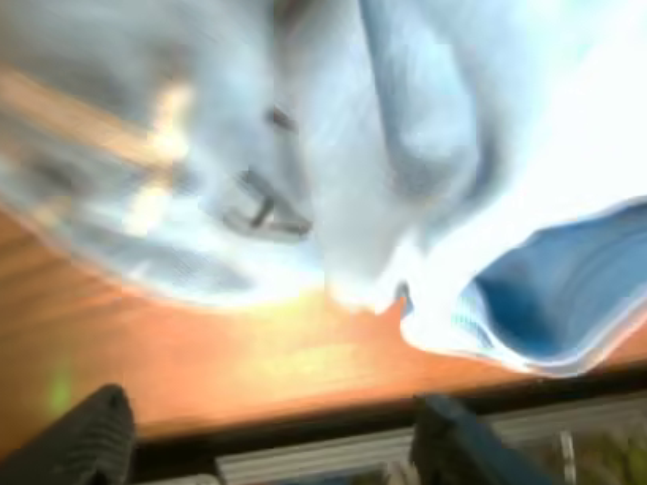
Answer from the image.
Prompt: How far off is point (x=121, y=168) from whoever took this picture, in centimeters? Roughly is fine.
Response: 8 cm.

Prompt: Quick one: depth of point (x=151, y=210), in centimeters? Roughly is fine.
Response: 8 cm.

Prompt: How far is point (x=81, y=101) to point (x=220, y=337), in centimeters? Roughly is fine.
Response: 17 cm.

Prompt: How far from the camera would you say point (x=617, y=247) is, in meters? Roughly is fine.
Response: 0.12 m.

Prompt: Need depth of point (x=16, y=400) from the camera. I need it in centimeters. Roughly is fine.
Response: 25 cm.

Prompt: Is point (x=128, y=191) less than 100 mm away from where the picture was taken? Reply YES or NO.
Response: YES.

